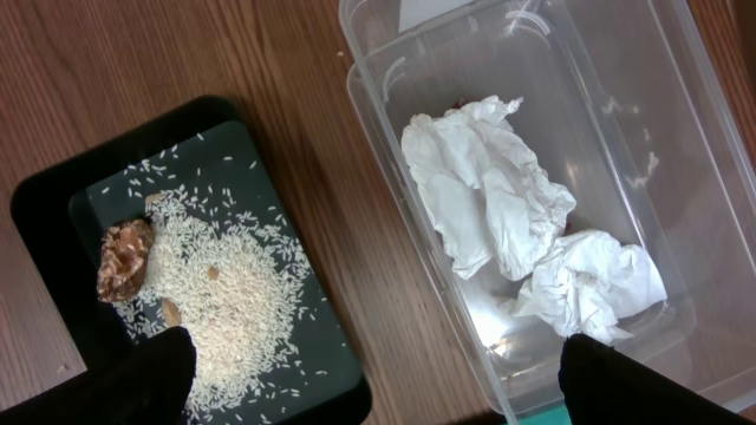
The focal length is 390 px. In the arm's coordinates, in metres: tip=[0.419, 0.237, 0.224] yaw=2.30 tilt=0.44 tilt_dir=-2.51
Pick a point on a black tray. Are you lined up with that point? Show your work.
Black tray: pixel (64, 211)
Spot straight below the gripper: (366, 247)
Gap right in the picture ≈ -0.249 m
Gap up in the picture ≈ 0.029 m
Picture right, in the arm's axes = (cos(yaw), sin(yaw)) = (cos(2.30), sin(2.30)) = (-0.666, 0.746)
Picture up, in the arm's axes = (-sin(yaw), cos(yaw)) = (-0.746, -0.666)
Move = gap right × picture right + gap up × picture up = -0.249 × (-0.666, 0.746) + 0.029 × (-0.746, -0.666) = (0.144, -0.205) m
Goal = tip + move = (0.419, 0.237) + (0.144, -0.205) = (0.563, 0.032) m
Distance to move = √(0.144² + (-0.205)²) = 0.251 m
Lined up (within 0.02 m)? 0.251 ≥ 0.02, so no
